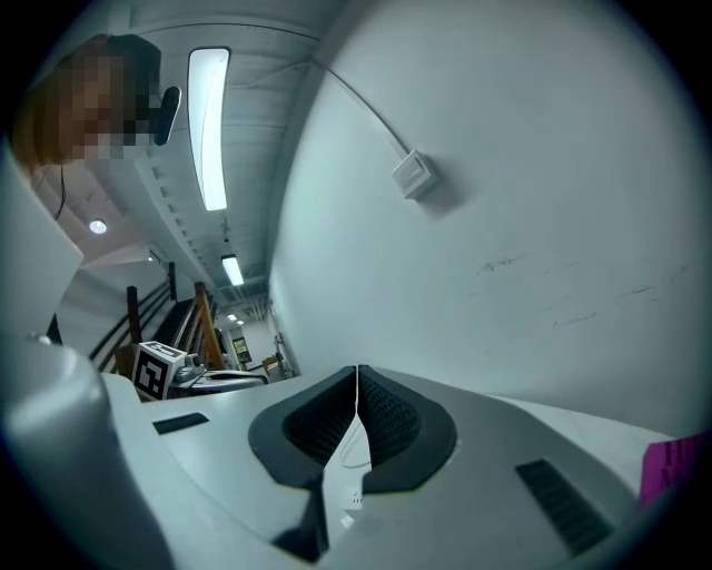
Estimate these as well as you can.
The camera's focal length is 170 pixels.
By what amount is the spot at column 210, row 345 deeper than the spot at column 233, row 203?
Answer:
0.57 m.
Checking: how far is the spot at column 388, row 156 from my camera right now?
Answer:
0.41 m.
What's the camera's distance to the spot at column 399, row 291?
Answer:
0.51 m.
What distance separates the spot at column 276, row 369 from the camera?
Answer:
4.47 m.
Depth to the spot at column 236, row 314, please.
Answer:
3.90 m.
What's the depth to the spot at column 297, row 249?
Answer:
1.23 m.
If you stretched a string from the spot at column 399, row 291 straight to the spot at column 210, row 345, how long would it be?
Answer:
3.04 m.
